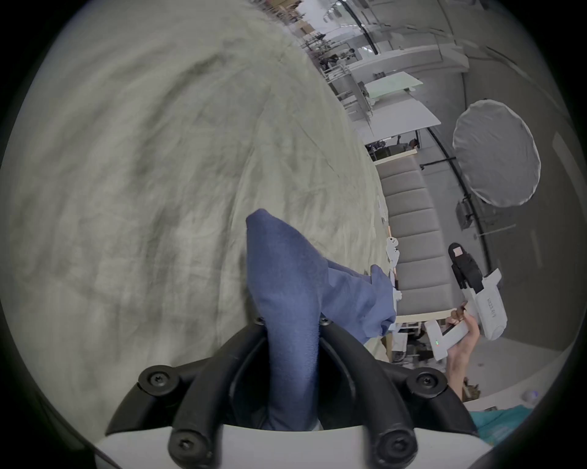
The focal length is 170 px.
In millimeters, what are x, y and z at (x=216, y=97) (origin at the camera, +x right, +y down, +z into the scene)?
(-66, -117, 108)

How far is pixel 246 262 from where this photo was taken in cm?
11.5

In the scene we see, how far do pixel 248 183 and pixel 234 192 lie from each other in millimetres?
18

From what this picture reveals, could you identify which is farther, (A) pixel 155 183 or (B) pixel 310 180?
(B) pixel 310 180

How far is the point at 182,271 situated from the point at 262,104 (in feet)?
0.616

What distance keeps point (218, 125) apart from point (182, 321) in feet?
0.444

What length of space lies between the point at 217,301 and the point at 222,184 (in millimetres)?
77

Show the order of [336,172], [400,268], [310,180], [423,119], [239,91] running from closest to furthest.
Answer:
[239,91] → [310,180] → [336,172] → [400,268] → [423,119]

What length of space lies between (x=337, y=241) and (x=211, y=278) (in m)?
0.198

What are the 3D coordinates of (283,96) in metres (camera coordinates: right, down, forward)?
(-0.015, -0.209, 0.208)

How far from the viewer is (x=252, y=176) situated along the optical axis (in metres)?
0.134

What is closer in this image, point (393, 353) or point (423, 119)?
point (393, 353)

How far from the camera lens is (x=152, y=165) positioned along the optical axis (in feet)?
0.230

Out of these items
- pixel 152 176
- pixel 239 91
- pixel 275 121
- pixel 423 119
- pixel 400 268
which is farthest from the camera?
pixel 423 119

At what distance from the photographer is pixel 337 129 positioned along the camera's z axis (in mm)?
459

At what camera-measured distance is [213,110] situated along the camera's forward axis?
4.16 inches

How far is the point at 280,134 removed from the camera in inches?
7.09

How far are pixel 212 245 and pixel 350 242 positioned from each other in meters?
0.261

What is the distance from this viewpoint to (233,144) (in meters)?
0.121

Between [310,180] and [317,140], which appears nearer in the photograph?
[310,180]

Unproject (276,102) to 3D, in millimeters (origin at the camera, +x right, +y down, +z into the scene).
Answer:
(-22, -176, 187)

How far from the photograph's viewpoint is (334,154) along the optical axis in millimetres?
347

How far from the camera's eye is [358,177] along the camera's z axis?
517 millimetres
